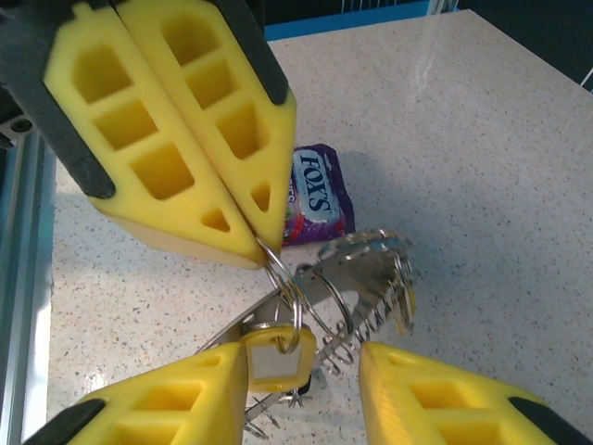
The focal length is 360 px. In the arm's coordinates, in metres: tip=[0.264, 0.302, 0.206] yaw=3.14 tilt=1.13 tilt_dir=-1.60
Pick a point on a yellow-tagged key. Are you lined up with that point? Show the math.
Yellow-tagged key: pixel (271, 361)
Spot straight below the gripper: (302, 370)
Error right in the image ~ -0.009 m
Error up in the image ~ 0.002 m
Image right, in the arm's axes = (cos(yaw), sin(yaw)) = (cos(3.14), sin(3.14)) = (-1.000, 0.002)
Image up, in the arm's axes = (-sin(yaw), cos(yaw)) = (-0.002, -1.000)
Move = error right * image right + error up * image up = -0.009 * (-1.000, 0.002) + 0.002 * (-0.002, -1.000) = (0.009, -0.002) m
Target = tip + move = (0.264, 0.302) + (0.009, -0.002) = (0.273, 0.300) m
Length of the move = sqrt(0.009**2 + (-0.002)**2) = 0.009 m
Lined up (within 0.02 m)? 0.009 < 0.02, so yes
